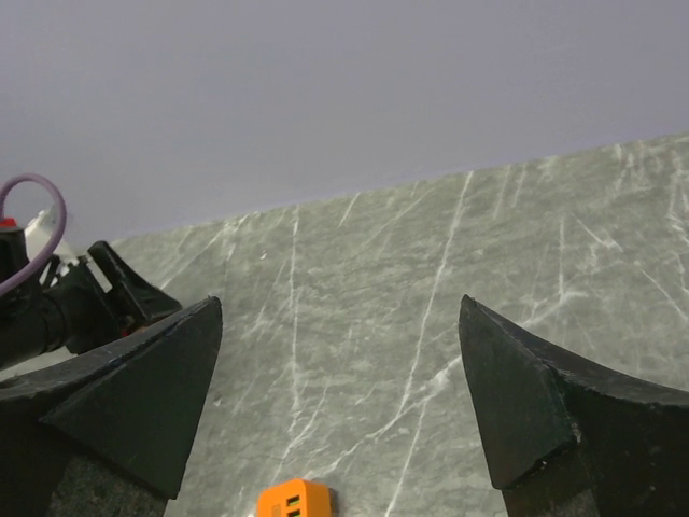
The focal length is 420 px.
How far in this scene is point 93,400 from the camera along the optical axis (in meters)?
0.078

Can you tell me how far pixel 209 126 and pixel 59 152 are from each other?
9.71 inches

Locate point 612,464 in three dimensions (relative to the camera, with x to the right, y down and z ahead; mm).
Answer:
(37, 30, 60)

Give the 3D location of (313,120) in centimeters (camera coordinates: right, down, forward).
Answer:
(-4.6, -16.3, 50.6)

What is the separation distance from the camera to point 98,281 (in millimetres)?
457

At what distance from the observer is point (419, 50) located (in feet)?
1.397

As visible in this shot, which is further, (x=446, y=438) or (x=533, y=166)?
(x=533, y=166)

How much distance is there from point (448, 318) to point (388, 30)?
0.944 feet

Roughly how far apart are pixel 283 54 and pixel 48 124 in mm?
354

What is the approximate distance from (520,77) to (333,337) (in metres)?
0.332

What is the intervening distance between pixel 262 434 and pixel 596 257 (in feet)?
1.170

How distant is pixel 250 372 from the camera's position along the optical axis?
0.452m

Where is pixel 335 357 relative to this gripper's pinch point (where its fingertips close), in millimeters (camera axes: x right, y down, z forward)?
(-12, 83, 278)

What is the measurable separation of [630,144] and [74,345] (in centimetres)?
62.8

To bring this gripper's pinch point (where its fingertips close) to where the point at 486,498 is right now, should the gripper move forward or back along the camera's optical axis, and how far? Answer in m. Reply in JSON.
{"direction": "forward", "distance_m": 0.157}

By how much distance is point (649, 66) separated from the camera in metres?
0.410

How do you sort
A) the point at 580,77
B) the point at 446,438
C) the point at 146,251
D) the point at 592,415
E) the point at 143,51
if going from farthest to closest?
the point at 146,251 → the point at 143,51 → the point at 580,77 → the point at 446,438 → the point at 592,415

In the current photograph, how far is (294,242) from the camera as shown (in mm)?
559

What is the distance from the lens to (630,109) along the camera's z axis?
0.445 m

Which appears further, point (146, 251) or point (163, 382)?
point (146, 251)

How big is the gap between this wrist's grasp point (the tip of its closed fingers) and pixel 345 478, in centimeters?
25.9

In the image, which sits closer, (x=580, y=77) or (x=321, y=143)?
(x=580, y=77)

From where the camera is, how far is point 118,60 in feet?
1.560

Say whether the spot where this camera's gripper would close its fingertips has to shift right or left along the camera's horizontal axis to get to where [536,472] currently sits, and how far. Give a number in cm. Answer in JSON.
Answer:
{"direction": "right", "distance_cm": 4.2}

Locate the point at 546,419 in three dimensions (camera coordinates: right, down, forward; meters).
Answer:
(0.036, 0.031, 0.079)

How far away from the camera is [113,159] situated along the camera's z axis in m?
0.596

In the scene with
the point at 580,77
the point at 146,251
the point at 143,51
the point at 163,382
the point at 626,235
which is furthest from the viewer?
the point at 146,251
